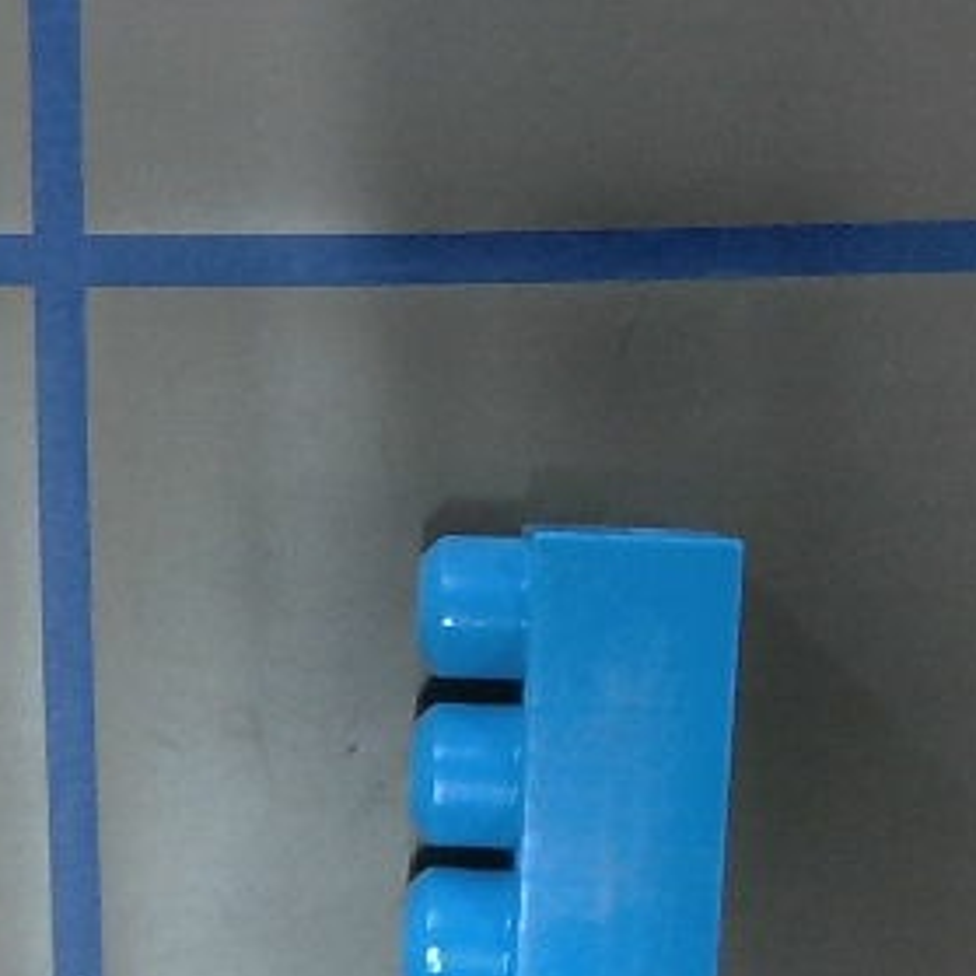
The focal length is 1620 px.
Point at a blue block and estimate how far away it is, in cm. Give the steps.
Location: (596, 778)
Opposite edges: (410, 781), (725, 797)
Size in the image = √((725 - 410)² + (797 - 781)²) = 315 px
Actual size ≈ 5.7 cm
Distance = focal length · actual size / size in the image = 1620 · 5.7 / 315 = 29.3 cm
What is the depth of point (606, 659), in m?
0.290
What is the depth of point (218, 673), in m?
0.323
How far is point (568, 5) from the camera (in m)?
0.310
